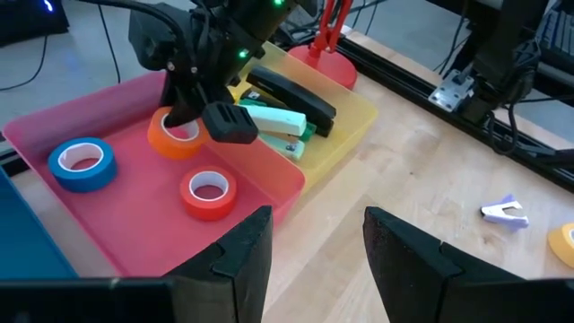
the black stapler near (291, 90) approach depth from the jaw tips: 35.1 centimetres.
